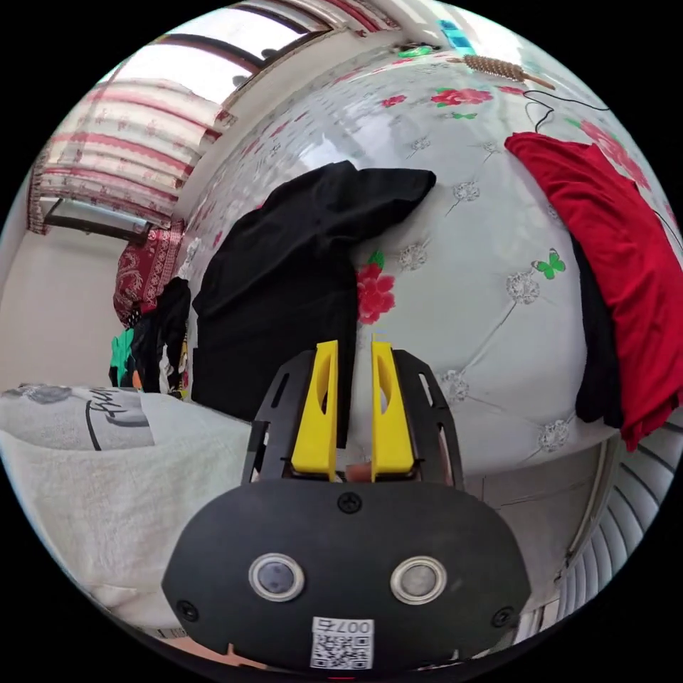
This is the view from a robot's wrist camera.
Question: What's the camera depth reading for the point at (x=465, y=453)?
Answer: From the lens, the point at (x=465, y=453) is about 6.8in away.

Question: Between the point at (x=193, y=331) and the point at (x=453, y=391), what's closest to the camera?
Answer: From the camera's viewpoint, the closer of the point at (x=193, y=331) and the point at (x=453, y=391) is the point at (x=453, y=391).

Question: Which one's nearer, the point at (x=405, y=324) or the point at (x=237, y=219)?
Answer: In the comparison between the point at (x=405, y=324) and the point at (x=237, y=219), the closer to the camera is the point at (x=405, y=324).

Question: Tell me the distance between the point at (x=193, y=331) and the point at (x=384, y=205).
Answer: Between the point at (x=193, y=331) and the point at (x=384, y=205), the distance is 32.0in.

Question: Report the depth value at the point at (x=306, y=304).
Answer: Measured from the camera, the point at (x=306, y=304) is 12.3in away.

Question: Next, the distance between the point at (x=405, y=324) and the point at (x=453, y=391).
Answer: The segment joining the point at (x=405, y=324) and the point at (x=453, y=391) has a length of 3.6in.

